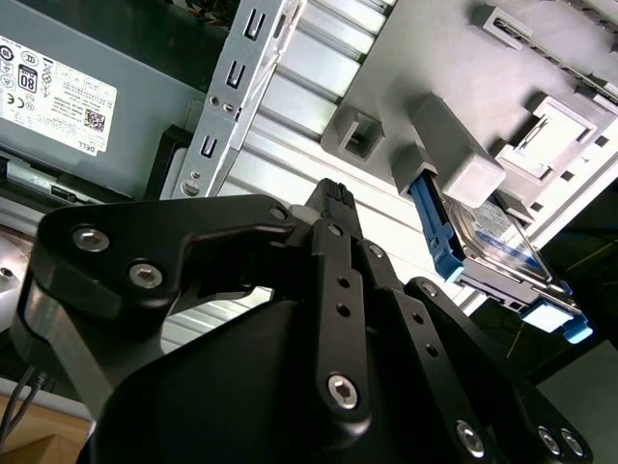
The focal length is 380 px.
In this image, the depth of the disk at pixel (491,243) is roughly 10.6 in.
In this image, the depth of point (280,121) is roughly 13.9 in.
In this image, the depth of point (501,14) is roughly 10.6 in.
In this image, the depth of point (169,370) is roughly 2.5 in.
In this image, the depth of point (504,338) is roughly 64.3 in.
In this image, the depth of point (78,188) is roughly 8.3 in.
